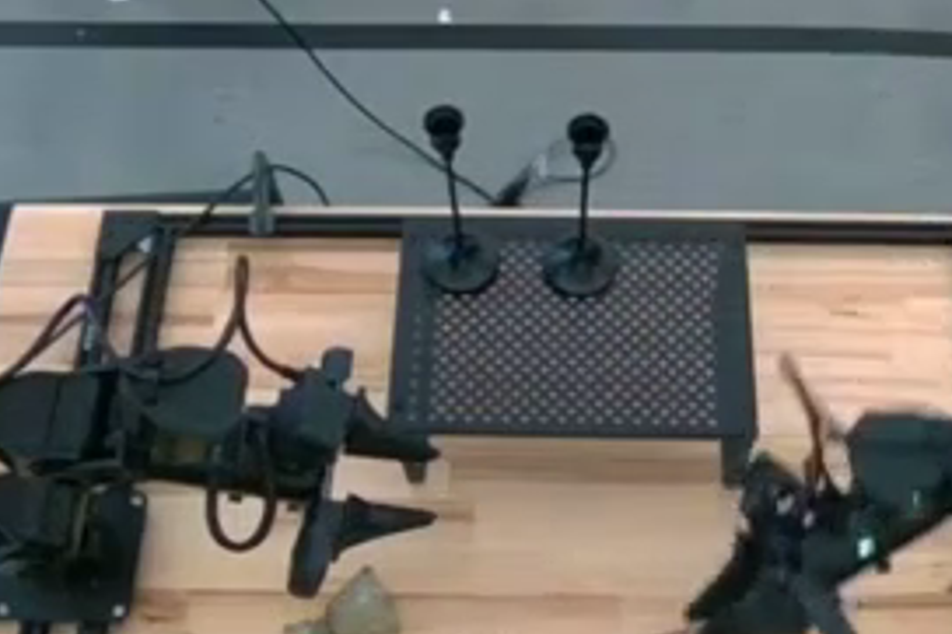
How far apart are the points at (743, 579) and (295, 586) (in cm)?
32.8
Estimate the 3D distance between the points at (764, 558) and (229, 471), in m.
0.394
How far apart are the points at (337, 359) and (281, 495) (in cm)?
10.9
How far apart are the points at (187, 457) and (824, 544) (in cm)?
43.6
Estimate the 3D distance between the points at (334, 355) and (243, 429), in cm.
9.2
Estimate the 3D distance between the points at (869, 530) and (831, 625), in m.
0.088
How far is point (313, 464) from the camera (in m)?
0.748
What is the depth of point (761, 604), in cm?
78.4
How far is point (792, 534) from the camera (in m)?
0.792
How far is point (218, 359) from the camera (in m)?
0.701
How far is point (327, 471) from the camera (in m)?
0.783
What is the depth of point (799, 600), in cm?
71.8
